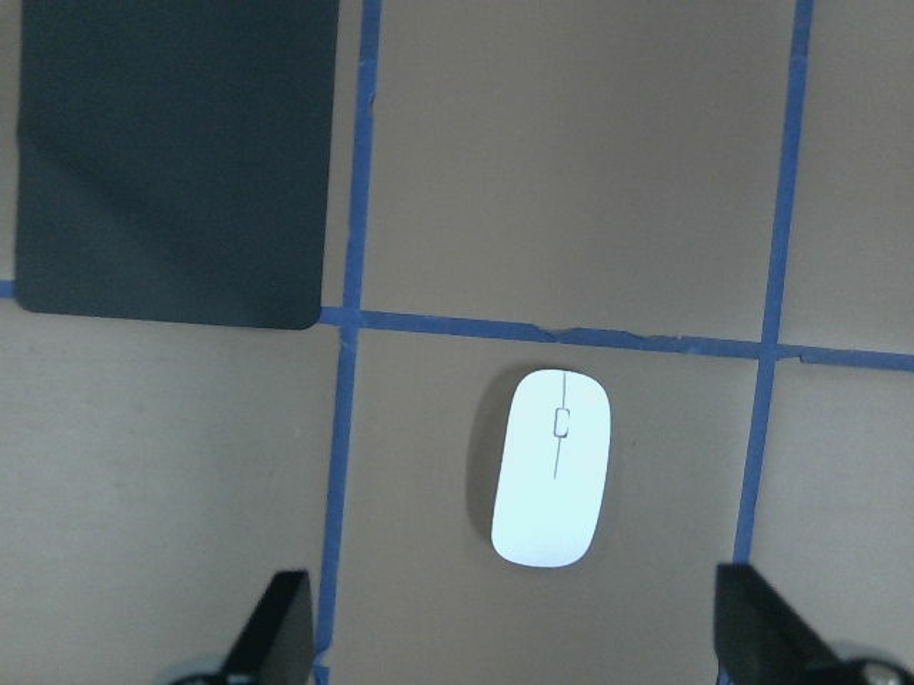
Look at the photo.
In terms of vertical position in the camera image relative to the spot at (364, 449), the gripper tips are further down.
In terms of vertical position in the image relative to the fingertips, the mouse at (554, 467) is further up.
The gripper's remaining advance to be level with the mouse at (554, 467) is 19.9 cm.
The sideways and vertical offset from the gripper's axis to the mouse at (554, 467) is 3.9 cm right and 3.2 cm down.
